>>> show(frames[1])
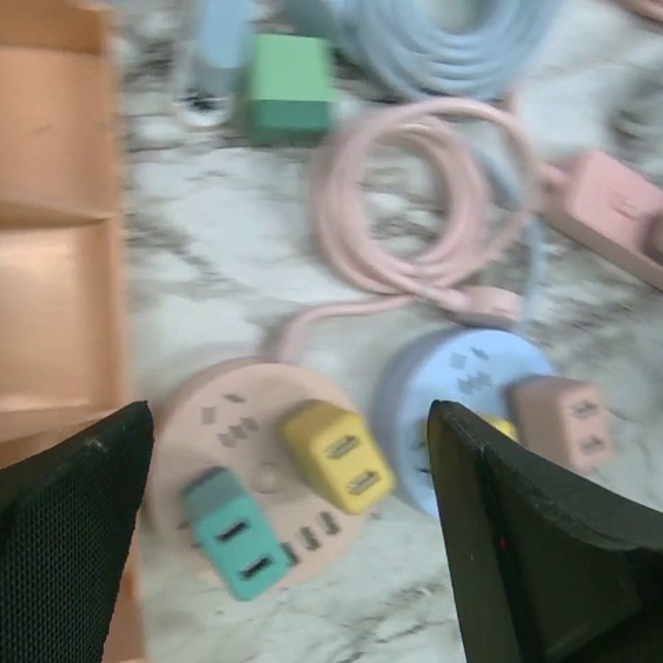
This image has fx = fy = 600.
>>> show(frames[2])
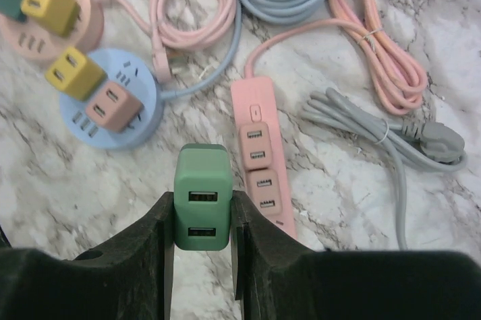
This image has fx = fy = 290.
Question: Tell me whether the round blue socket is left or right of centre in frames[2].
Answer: Left.

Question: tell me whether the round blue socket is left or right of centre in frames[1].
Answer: Right.

